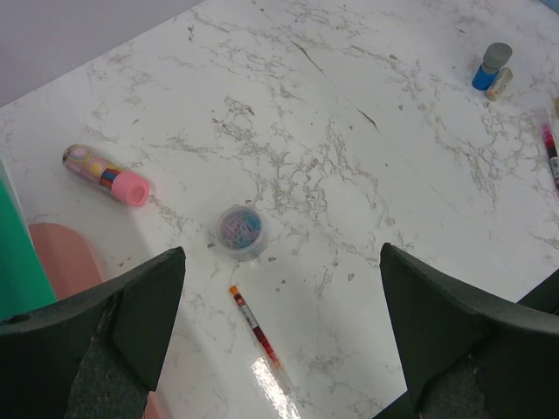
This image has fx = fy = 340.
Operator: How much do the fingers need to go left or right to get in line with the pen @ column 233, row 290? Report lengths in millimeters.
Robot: 63 left
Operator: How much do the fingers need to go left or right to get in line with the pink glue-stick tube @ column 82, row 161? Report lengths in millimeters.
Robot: 280 left
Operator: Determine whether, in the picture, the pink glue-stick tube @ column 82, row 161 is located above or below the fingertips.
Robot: above
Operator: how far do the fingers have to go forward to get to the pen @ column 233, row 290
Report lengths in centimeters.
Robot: 11.9
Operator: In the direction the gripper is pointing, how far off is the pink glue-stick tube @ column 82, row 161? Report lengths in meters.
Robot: 0.276
